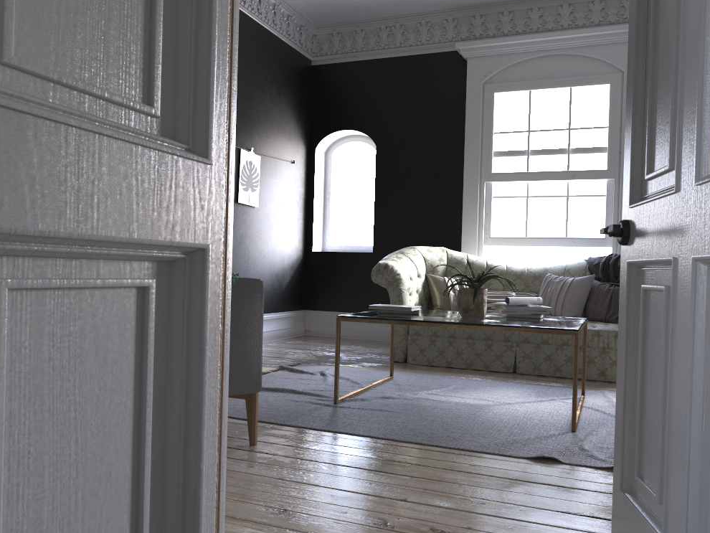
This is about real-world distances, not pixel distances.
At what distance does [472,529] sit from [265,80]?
6.02 meters

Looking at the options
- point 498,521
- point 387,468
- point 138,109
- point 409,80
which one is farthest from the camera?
point 409,80

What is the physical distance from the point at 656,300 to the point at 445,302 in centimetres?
456

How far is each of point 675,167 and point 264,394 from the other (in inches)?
126

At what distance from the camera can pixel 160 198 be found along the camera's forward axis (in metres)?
1.11

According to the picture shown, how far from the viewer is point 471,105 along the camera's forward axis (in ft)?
23.8

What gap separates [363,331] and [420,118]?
267 centimetres

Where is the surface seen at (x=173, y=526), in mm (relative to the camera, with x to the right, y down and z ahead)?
(-344, 495, 1203)

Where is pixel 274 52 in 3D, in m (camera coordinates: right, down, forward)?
(-0.92, -2.44, 7.32)

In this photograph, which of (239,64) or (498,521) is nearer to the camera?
(498,521)

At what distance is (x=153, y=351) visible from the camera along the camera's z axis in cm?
117

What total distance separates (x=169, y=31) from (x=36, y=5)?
0.97 ft

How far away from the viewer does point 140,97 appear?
3.69 feet

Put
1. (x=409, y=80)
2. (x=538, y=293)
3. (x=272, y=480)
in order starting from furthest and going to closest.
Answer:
1. (x=409, y=80)
2. (x=538, y=293)
3. (x=272, y=480)

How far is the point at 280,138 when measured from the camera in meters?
7.49

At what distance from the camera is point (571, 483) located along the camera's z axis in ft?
8.51

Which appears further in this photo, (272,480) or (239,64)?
(239,64)

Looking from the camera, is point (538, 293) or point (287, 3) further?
point (287, 3)

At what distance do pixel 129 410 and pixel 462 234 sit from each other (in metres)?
6.39

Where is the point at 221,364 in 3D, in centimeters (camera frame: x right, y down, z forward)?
(-27, 20, 129)

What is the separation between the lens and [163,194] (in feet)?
3.67

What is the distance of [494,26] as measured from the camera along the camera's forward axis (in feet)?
23.8

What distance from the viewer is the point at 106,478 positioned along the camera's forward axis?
1.06 m
